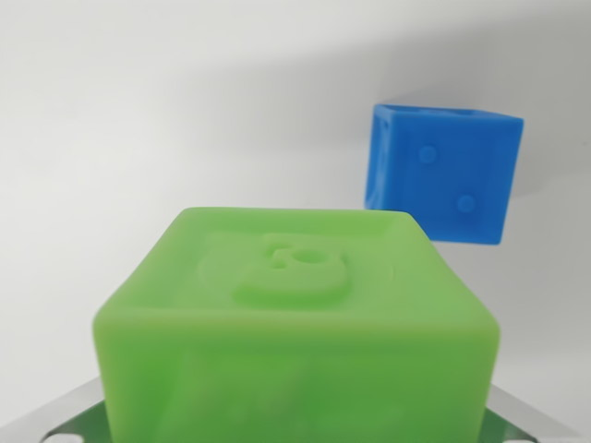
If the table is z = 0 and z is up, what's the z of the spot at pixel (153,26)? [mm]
0 mm
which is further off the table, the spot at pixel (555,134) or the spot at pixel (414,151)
The spot at pixel (414,151)
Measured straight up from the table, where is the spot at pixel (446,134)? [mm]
51 mm
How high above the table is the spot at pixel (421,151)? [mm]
51 mm
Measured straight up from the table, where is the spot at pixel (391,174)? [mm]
51 mm
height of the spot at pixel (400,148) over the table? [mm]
51 mm
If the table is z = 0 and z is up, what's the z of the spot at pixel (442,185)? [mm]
51 mm
